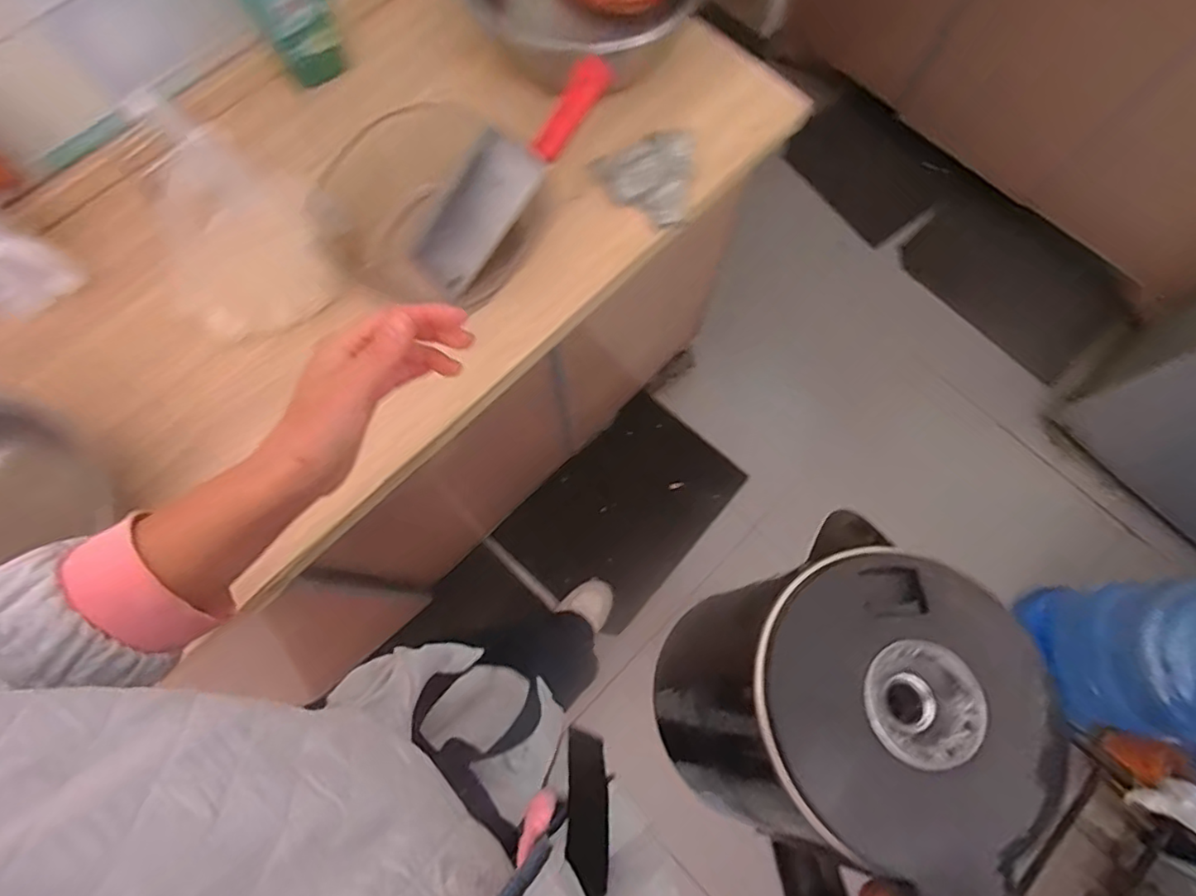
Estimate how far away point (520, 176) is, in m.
0.581
